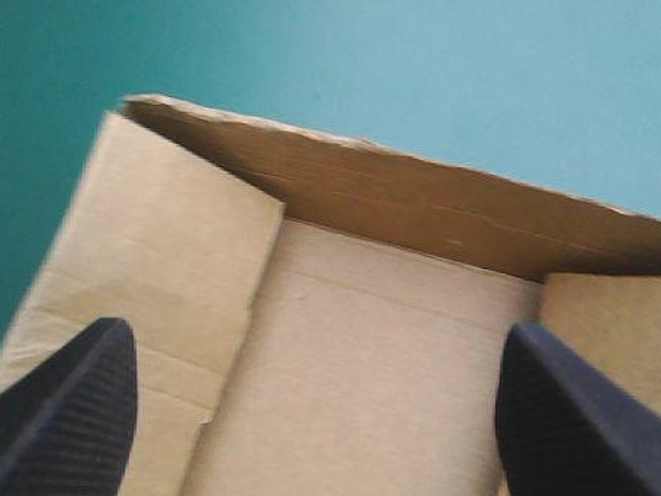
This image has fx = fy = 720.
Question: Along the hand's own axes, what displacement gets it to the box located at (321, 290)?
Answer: Right 0.5 centimetres, then down 12.0 centimetres, then forward 24.2 centimetres.

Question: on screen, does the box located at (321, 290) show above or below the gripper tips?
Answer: Above.

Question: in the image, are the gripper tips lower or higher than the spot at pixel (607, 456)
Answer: Higher.

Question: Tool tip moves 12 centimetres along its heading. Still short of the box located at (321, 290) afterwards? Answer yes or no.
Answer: Yes.

